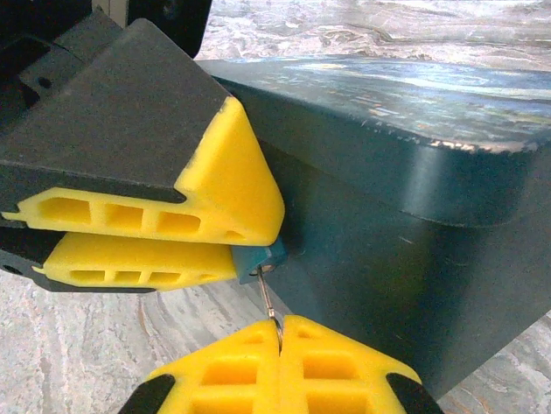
Operator: camera to the spot at pixel x=387, y=110 distance pls
Robot: 2.9 inches
Operator: The spot at pixel x=5, y=106 is how far from the camera?
Robot: 3.0 inches
Operator: Estimate the camera's range to the spot at pixel x=150, y=19.
Robot: 5.2 inches
Operator: What's the distance between the spot at pixel x=533, y=125 and the spot at pixel x=150, y=19?
Robot: 5.2 inches
